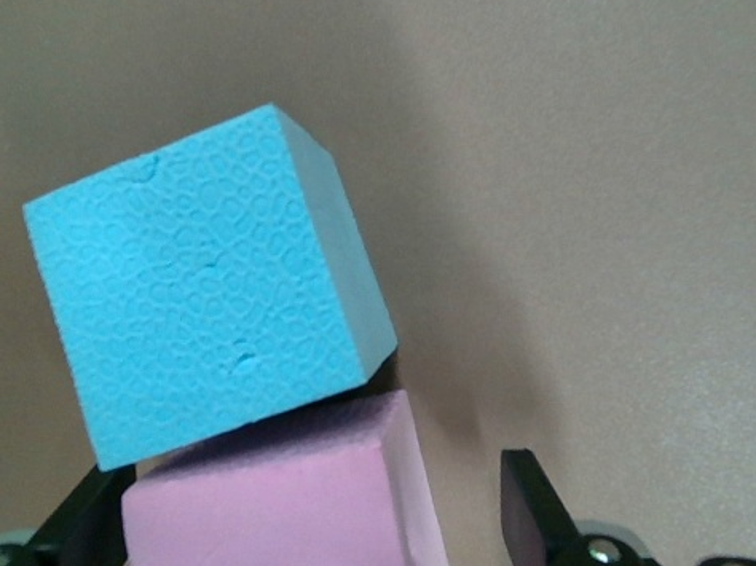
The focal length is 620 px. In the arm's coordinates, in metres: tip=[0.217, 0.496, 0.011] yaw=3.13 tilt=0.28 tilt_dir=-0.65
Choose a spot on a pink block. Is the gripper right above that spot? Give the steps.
Pink block: pixel (275, 538)
Where the gripper would land: (320, 461)
Offset right in the image: about 0.003 m
Offset up in the image: about -0.002 m
Image right, in the arm's axes = (cos(yaw), sin(yaw)) = (cos(3.13), sin(3.13)) = (-1.000, 0.012)
Image up, in the arm's axes = (-sin(yaw), cos(yaw)) = (-0.012, -1.000)
Move = offset right * image right + offset up * image up = 0.003 * (-1.000, 0.012) + (-0.002) * (-0.012, -1.000) = (-0.003, 0.002) m
Goal = tip + move = (0.217, 0.496) + (-0.003, 0.002) = (0.214, 0.498) m
Length of the move = sqrt((-0.003)^2 + 0.002^2) = 0.004 m
Lined up (within 0.02 m)? 0.004 < 0.02, so yes
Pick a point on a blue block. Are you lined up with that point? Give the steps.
Blue block: pixel (206, 306)
Where the gripper would land: (320, 461)
Offset right in the image: about -0.012 m
Offset up in the image: about 0.044 m
Image right, in the arm's axes = (cos(yaw), sin(yaw)) = (cos(3.13), sin(3.13)) = (-1.000, 0.012)
Image up, in the arm's axes = (-sin(yaw), cos(yaw)) = (-0.012, -1.000)
Move = offset right * image right + offset up * image up = -0.012 * (-1.000, 0.012) + 0.044 * (-0.012, -1.000) = (0.011, -0.044) m
Goal = tip + move = (0.217, 0.496) + (0.011, -0.044) = (0.228, 0.452) m
Length of the move = sqrt(0.011^2 + (-0.044)^2) = 0.045 m
Lined up (within 0.02 m)? 0.045 >= 0.02, so no
